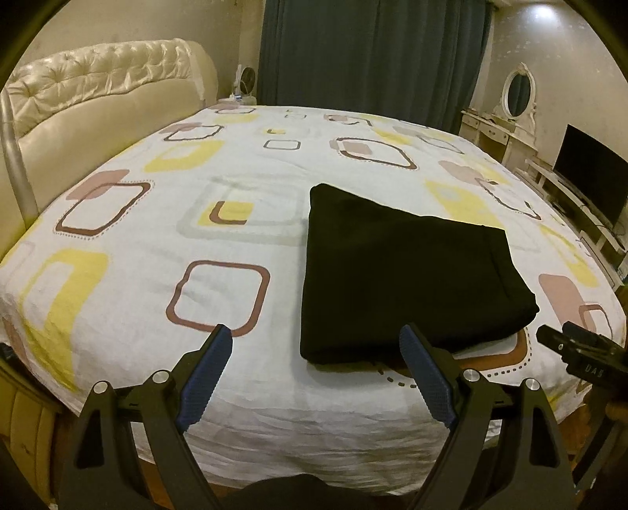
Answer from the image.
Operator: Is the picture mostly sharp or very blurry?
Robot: Mostly sharp
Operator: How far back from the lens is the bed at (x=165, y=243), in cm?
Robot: approximately 30.4 centimetres
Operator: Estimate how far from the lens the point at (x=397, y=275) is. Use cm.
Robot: approximately 23.4 centimetres
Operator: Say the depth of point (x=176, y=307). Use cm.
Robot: approximately 23.1 centimetres
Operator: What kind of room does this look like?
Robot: It looks like a bedroom with a large bed in it.
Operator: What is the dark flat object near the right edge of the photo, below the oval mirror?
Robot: It is a flat-screen TV or monitor with a dark screen.
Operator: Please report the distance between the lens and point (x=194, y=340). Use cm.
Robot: approximately 20.7 centimetres
